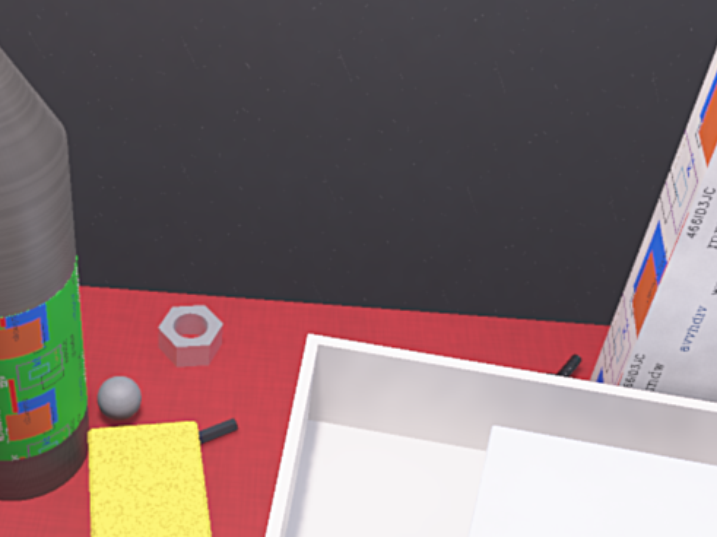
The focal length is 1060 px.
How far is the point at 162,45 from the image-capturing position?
88.2 cm

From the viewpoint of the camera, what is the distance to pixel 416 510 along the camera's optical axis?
65.8cm

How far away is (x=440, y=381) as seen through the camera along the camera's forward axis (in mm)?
662

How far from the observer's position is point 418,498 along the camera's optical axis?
2.181 ft

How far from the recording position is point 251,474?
66.5 cm

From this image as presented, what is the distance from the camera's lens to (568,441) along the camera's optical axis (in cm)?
60.1

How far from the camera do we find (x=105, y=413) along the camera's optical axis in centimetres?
67.0

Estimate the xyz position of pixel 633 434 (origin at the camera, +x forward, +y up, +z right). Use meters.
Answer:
(0.672, -0.101, 0.167)

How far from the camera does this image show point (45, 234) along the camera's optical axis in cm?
51.4

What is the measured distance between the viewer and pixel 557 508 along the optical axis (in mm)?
562
